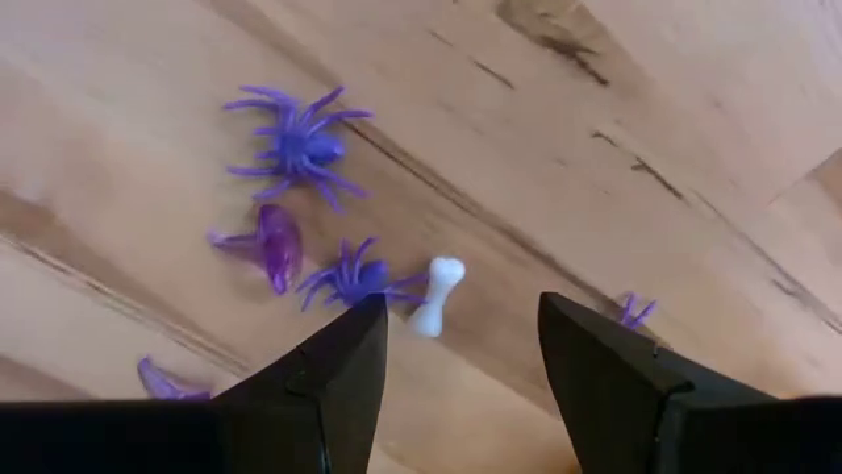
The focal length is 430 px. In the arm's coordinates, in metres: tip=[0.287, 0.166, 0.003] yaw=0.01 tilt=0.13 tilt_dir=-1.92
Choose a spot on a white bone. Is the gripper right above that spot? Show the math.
White bone: at (438, 295)
Where the gripper would land: (468, 287)
Offset right in the image ≈ -0.008 m
Offset up in the image ≈ -0.002 m
Image right, in the arm's axes = (cos(yaw), sin(yaw)) = (cos(0.01), sin(0.01)) = (1.000, 0.010)
Image up, in the arm's axes = (-sin(yaw), cos(yaw)) = (-0.010, 1.000)
Move = offset right × image right + offset up × image up = -0.008 × (1.000, 0.010) + (-0.002) × (-0.010, 1.000) = (-0.008, -0.002) m
Target = tip + move = (0.287, 0.166) + (-0.008, -0.002) = (0.279, 0.164) m
Distance to move = √((-0.008)² + (-0.002)²) = 0.008 m
Lined up (within 0.02 m)? 0.008 < 0.02, so yes
